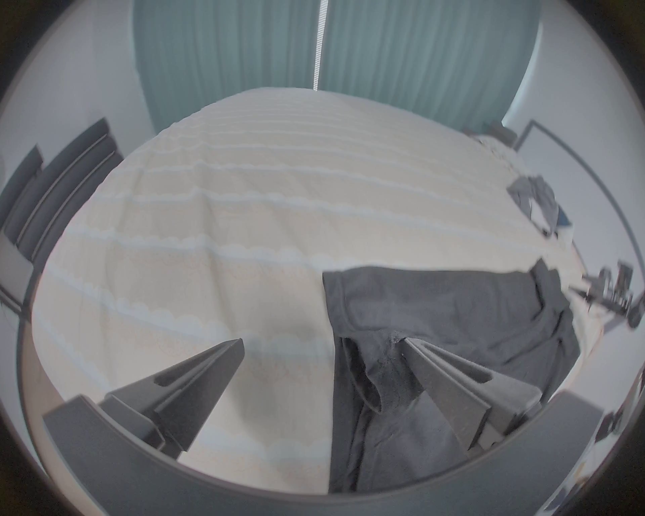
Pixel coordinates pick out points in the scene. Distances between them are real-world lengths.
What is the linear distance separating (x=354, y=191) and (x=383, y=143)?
234 mm

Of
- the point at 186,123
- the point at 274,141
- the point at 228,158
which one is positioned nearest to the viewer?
the point at 228,158

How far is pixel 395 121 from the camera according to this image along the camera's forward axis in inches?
20.90

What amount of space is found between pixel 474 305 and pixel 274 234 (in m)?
0.230

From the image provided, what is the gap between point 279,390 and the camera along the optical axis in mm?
104

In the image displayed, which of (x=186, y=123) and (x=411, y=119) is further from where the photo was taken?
(x=411, y=119)

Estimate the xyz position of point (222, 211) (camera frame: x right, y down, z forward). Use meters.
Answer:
(-0.114, -0.054, 0.180)

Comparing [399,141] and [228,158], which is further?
[399,141]

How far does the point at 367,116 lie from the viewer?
1.591 ft

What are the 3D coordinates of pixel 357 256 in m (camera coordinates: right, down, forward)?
(0.036, -0.002, 0.173)

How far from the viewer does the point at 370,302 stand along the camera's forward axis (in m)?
0.144

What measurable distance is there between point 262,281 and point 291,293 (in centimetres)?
2.7

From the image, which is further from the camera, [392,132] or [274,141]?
[392,132]

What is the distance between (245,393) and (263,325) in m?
0.052

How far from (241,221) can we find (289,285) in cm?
9.0

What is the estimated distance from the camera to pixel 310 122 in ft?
1.212

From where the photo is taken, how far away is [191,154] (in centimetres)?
24.6

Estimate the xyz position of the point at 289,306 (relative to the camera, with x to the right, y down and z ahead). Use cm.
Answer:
(-2.6, 3.9, 13.8)

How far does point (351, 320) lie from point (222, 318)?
10.2 cm

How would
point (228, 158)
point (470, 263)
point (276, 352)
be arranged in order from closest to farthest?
point (276, 352)
point (470, 263)
point (228, 158)

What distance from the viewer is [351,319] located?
0.441 ft

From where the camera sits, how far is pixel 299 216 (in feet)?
0.625

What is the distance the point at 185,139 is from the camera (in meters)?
0.281
